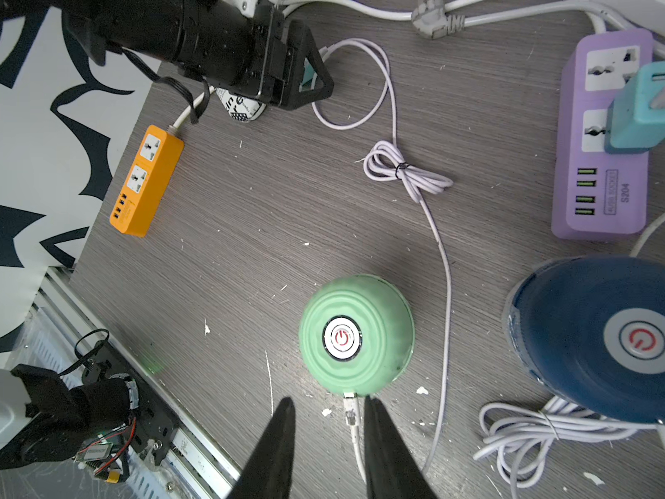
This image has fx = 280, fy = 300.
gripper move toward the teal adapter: Right: 8 inches, up: 3 inches and forward: 5 inches
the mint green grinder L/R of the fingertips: Right
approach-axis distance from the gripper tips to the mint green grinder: 3 inches
